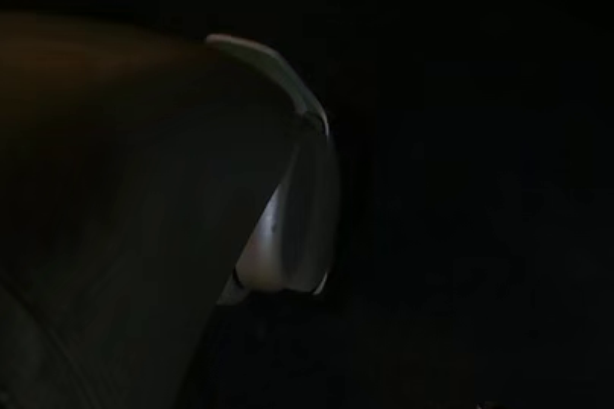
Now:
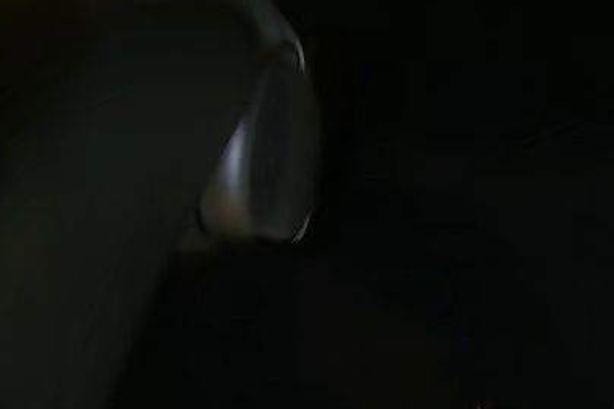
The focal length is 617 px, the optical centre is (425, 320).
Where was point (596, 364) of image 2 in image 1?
out of view
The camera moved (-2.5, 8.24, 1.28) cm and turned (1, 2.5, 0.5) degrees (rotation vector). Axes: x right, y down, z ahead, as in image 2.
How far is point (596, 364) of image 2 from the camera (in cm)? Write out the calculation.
In image 1: out of view, so can't triangulate
Depth by eye: about 62.1 cm
